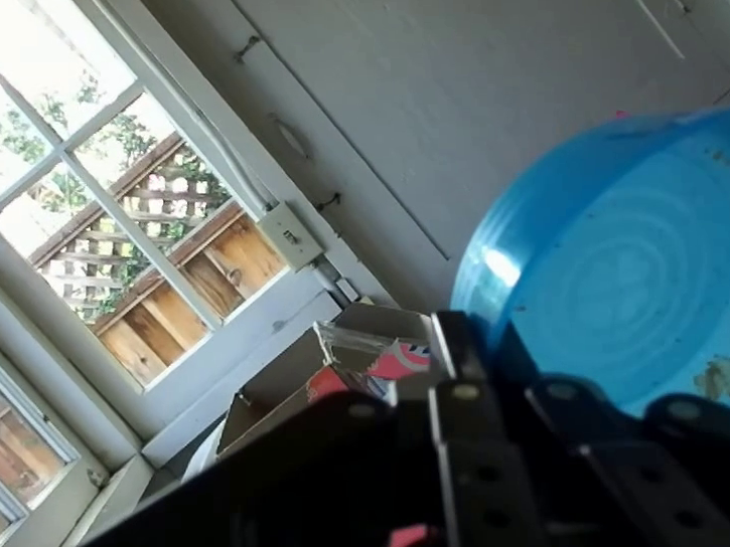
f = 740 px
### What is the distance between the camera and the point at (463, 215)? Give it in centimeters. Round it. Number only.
132

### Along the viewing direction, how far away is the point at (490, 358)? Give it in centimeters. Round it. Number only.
15

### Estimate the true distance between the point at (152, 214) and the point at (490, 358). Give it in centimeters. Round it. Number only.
122

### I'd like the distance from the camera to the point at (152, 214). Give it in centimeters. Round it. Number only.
129

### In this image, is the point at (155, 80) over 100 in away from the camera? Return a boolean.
false

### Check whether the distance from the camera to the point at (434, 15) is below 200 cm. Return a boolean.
true

